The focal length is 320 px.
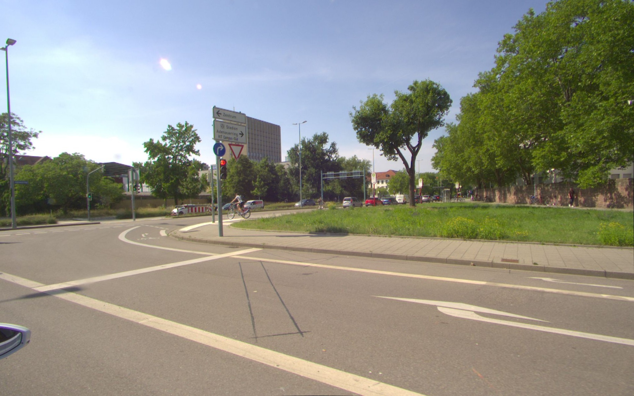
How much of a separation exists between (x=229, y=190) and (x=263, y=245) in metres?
62.6

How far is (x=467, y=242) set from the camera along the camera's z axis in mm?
10341

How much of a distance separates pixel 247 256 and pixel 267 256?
1.92 ft

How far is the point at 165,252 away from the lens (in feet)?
34.2

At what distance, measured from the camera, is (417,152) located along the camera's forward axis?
2754 cm

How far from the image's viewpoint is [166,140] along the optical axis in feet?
189

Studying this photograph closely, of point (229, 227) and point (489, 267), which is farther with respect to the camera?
point (229, 227)

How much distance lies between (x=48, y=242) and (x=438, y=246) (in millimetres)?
14852

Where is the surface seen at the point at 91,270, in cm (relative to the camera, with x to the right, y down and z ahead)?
(-528, 150, 758)

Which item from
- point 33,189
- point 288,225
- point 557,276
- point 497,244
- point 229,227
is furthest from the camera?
point 33,189

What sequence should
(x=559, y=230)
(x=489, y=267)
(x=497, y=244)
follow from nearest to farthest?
(x=489, y=267) < (x=497, y=244) < (x=559, y=230)

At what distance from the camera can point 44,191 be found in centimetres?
4358

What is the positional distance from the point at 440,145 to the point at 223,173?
44478 mm

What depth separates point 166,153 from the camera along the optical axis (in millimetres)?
55477

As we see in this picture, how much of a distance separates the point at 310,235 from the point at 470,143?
141ft

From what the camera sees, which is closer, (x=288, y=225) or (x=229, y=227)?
(x=288, y=225)

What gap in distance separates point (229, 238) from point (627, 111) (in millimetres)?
27354

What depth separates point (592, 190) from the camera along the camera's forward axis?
2925 centimetres

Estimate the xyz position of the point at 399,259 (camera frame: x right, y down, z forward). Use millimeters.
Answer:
(2179, 1432, 8653)

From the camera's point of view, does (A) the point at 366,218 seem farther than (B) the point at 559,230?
Yes

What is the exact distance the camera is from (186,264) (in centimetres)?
834

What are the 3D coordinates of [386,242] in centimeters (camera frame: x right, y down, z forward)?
(232, 123, 1090)

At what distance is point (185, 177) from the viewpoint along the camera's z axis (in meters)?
56.7
